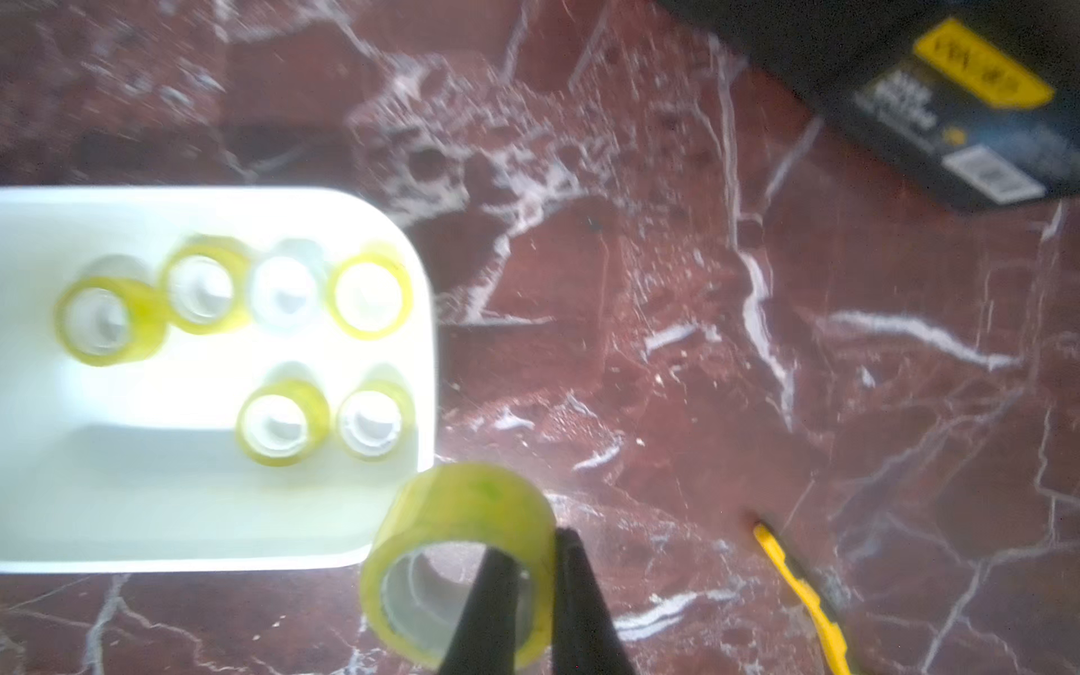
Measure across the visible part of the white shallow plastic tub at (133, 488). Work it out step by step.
Physical size ≈ 16.5 cm
Edge pixels: (217, 188), (217, 569)
Size in the image = 569 - 188 = 381 px
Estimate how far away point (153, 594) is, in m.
0.248
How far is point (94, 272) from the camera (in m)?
0.232
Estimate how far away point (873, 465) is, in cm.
25.3
